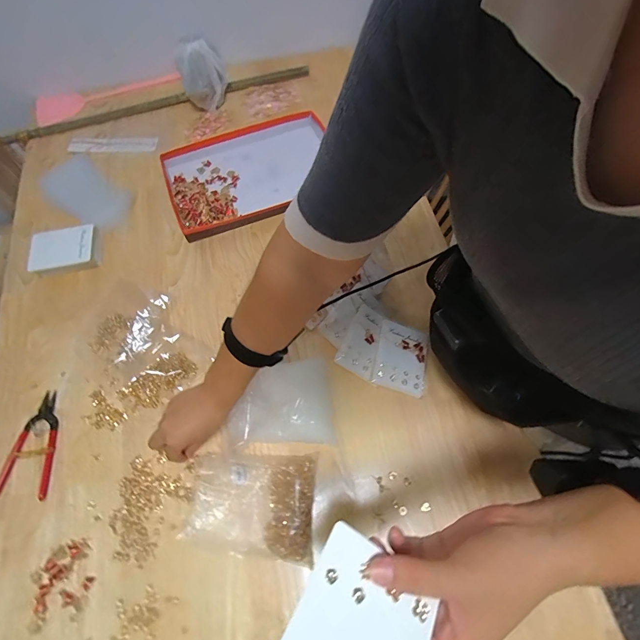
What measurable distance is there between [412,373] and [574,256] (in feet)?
1.11

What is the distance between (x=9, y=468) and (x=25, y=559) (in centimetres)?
12.3

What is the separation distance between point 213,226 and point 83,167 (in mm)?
334

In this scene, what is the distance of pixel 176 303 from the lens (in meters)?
0.61

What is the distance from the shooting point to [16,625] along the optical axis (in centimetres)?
43.9

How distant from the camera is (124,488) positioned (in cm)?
49.5

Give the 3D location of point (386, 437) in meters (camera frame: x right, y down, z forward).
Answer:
(0.097, 0.171, 0.518)

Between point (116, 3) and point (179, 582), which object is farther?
point (116, 3)

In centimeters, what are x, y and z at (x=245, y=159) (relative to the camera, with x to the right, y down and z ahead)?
(-15.7, -33.7, 74.9)

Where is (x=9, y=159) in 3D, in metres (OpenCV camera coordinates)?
(-0.672, -0.347, 0.771)

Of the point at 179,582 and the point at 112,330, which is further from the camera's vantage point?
the point at 112,330

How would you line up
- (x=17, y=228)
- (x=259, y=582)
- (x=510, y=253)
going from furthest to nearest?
(x=17, y=228) > (x=259, y=582) > (x=510, y=253)

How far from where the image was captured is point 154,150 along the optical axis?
0.77 m

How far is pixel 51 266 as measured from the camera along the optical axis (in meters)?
0.60

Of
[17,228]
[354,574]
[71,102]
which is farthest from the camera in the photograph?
[71,102]

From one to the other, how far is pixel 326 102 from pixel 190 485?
0.82 meters

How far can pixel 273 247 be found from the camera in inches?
13.92

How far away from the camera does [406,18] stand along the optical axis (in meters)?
0.20

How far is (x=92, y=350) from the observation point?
1.903ft

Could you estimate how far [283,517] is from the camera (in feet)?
1.52

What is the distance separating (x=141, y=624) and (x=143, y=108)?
0.95 metres

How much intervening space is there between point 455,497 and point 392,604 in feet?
1.02
